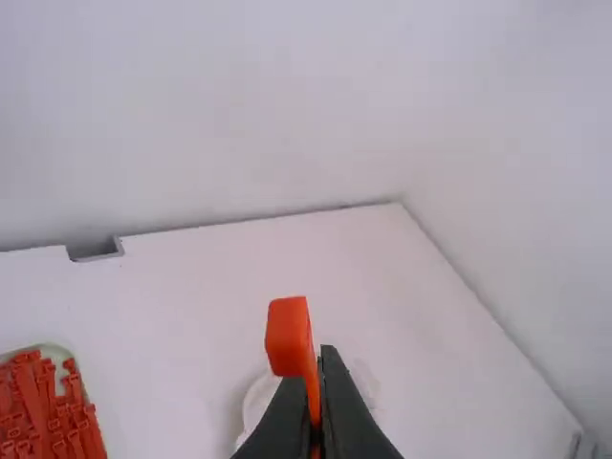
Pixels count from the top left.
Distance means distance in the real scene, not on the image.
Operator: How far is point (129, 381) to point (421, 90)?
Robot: About 25.8 inches, straight-line.
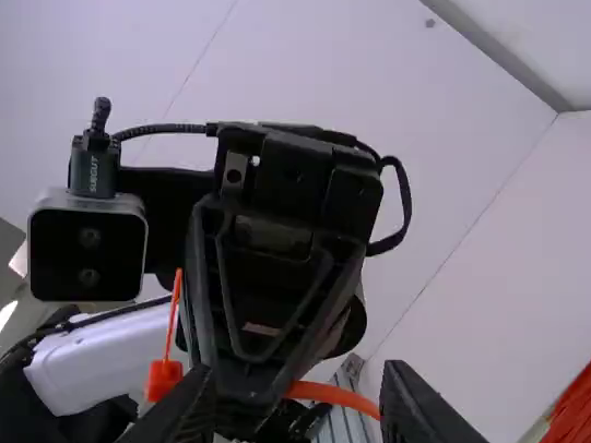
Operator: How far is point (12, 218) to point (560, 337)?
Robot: About 36.4 inches, straight-line.
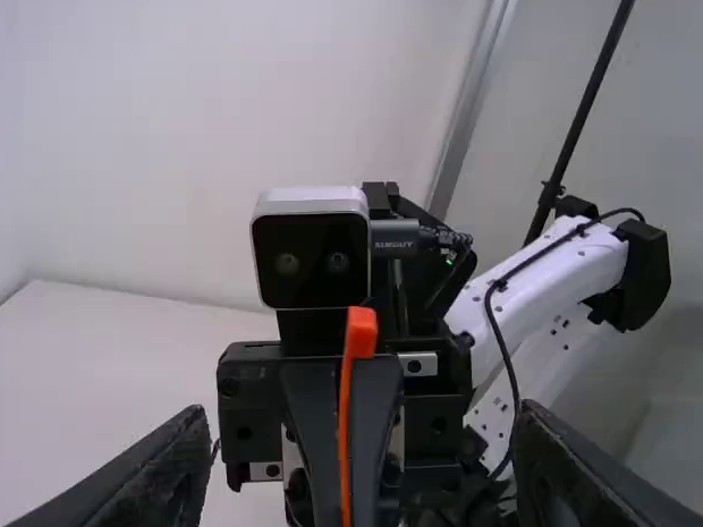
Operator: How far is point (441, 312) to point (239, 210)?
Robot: About 27.2 inches, straight-line.
